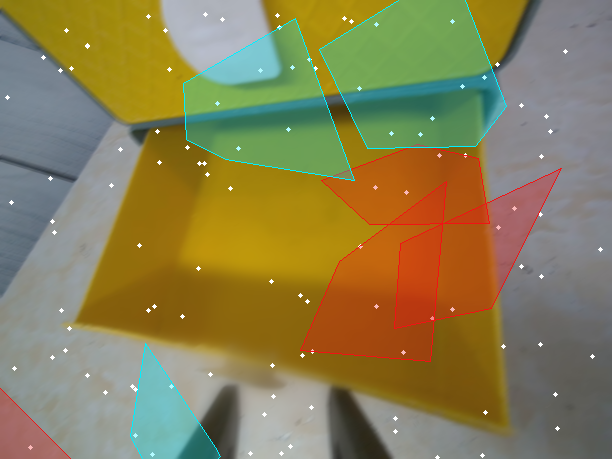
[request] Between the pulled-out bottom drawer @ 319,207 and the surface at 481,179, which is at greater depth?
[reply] the pulled-out bottom drawer @ 319,207
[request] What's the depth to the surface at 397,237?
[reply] about 14.0 centimeters
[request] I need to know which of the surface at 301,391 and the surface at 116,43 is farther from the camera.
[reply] the surface at 301,391
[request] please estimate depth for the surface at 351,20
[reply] about 9.4 centimeters
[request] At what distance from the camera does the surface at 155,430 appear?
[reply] about 21.8 centimeters
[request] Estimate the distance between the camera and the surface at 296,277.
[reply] about 14.4 centimeters
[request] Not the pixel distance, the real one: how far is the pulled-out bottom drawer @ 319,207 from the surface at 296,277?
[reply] about 4.1 centimeters
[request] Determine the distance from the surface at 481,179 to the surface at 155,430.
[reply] about 30.0 centimeters
